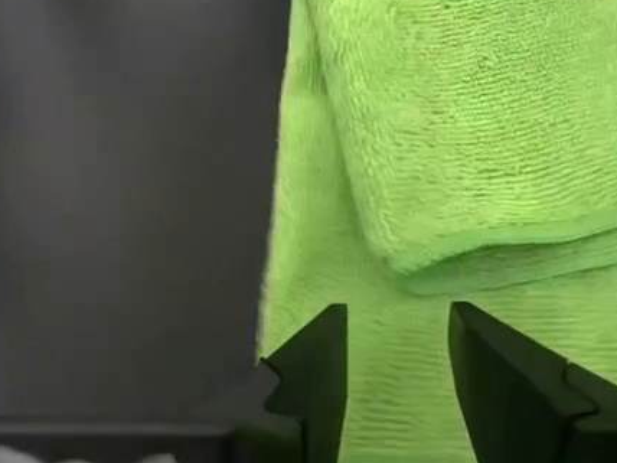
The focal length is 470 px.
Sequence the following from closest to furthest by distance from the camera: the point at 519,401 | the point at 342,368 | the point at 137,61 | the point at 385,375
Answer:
the point at 519,401 < the point at 342,368 < the point at 385,375 < the point at 137,61

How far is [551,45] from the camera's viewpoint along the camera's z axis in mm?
142

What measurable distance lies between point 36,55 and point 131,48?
3.8cm

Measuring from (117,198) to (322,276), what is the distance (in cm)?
7.6

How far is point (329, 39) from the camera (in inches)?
5.77

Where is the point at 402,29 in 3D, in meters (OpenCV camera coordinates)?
(0.030, -0.064, 0.146)

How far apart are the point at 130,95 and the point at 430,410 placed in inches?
5.76

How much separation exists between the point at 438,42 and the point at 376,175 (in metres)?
0.051

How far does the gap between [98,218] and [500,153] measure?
0.129m

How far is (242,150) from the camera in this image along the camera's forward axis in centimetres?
15.9

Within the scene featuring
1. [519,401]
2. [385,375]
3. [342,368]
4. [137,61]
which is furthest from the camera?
[137,61]

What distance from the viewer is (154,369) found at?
140 millimetres

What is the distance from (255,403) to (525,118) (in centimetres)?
11.7

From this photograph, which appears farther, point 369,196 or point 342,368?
point 369,196

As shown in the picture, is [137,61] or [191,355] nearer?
[191,355]

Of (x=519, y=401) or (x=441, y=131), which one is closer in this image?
(x=519, y=401)

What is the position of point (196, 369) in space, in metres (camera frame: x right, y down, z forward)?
(-0.032, 0.040, 0.137)

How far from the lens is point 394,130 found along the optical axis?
134 millimetres

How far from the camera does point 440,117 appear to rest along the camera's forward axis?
0.136 meters

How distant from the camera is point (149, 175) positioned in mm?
163

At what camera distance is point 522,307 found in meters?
0.122

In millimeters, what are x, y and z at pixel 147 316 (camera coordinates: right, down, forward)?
(-48, 26, 146)

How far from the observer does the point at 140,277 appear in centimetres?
15.1
